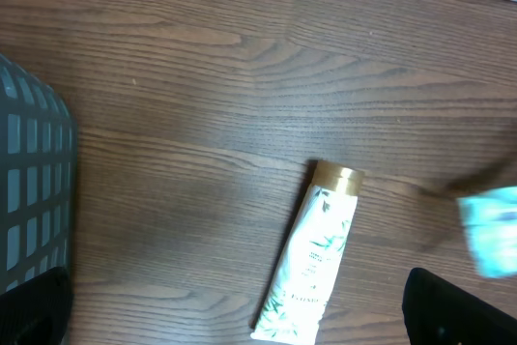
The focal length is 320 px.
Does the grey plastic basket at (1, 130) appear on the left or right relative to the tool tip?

left

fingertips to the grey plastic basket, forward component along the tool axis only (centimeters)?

10.0

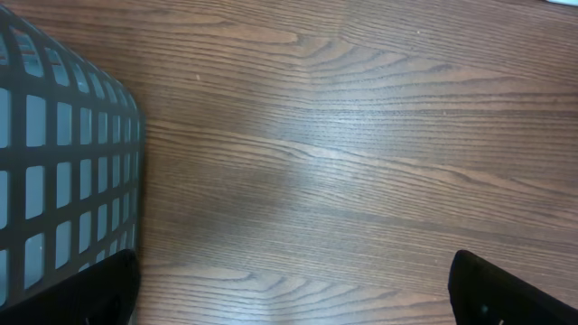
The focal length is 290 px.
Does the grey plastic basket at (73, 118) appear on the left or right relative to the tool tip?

left

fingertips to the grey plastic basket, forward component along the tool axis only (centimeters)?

10.1

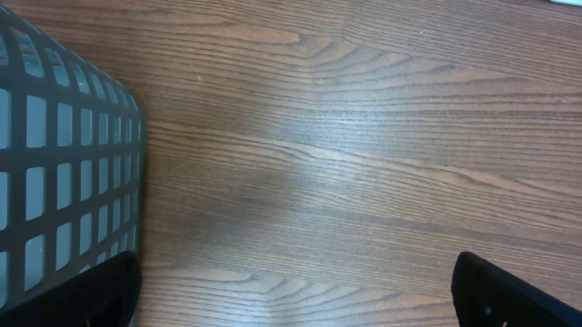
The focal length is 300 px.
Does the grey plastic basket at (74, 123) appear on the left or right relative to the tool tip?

left

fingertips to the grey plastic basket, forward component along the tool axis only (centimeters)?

10.0

